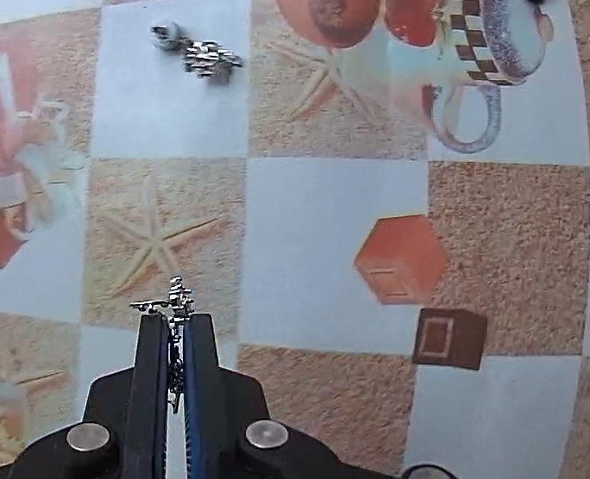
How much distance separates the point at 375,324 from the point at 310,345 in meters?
0.024

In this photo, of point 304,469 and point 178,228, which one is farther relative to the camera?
point 178,228

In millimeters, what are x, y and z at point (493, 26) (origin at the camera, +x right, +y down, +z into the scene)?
(78, -76, 178)

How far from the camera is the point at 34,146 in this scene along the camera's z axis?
0.198 meters

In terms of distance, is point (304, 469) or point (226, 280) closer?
point (304, 469)

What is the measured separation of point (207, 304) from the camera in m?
0.189

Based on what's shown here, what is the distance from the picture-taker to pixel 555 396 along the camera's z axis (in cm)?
17.3

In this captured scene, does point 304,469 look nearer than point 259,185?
Yes

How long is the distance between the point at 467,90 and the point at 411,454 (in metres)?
0.129

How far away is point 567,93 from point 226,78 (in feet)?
0.426

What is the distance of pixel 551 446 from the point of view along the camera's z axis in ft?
0.565

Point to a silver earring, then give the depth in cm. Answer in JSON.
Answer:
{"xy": [197, 51], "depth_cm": 18.8}

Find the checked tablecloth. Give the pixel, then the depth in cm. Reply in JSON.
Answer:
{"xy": [340, 214], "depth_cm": 18.4}

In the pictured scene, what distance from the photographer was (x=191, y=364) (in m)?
0.102

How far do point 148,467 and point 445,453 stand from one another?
0.444ft

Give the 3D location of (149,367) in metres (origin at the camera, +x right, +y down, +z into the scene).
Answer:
(-0.027, 0.025, 0.099)

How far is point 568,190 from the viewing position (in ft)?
0.571

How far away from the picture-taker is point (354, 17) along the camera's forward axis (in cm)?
18.4

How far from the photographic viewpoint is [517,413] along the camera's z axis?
17.4 cm
